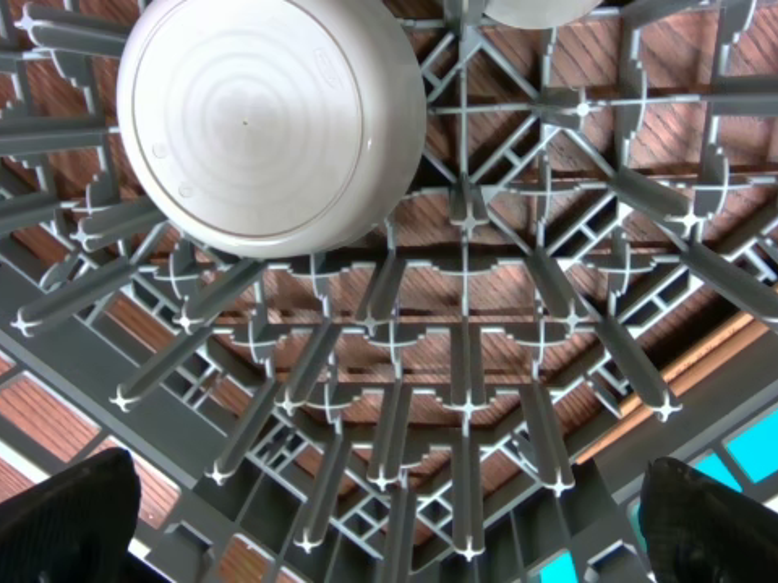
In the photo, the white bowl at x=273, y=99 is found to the left of the gripper.
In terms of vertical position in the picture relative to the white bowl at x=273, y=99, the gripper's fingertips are further down.
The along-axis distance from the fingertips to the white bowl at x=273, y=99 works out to 113 millimeters.
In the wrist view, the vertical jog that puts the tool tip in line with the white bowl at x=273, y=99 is 53 millimeters up.
